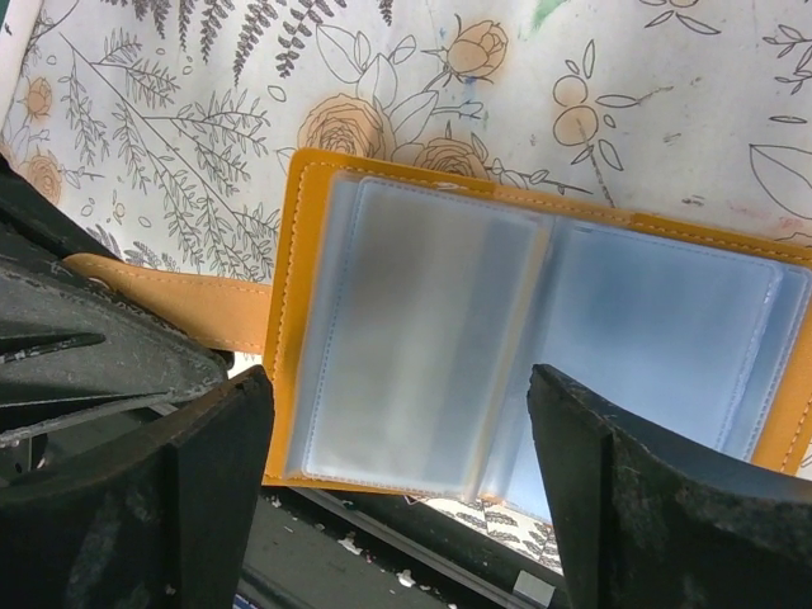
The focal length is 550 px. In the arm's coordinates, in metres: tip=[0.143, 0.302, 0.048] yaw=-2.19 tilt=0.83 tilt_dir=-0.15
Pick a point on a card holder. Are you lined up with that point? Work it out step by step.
Card holder: pixel (292, 267)
Where the gripper would land if it went straight down: (428, 362)
Error right in the image: about -0.030 m
Error up in the image: about 0.030 m
Image right, in the arm's axes = (cos(yaw), sin(yaw)) = (cos(-2.19), sin(-2.19)) = (-0.580, -0.814)
Image up, in the arm's axes = (-sin(yaw), cos(yaw)) = (0.814, -0.580)
Move = error right * image right + error up * image up = -0.030 * (-0.580, -0.814) + 0.030 * (0.814, -0.580) = (0.042, 0.007) m
New position = tip + move = (0.143, 0.302) + (0.042, 0.007) = (0.185, 0.309) m
Distance to move = sqrt(0.042^2 + 0.007^2) = 0.043 m
Lined up (within 0.02 m)? 0.043 >= 0.02, so no
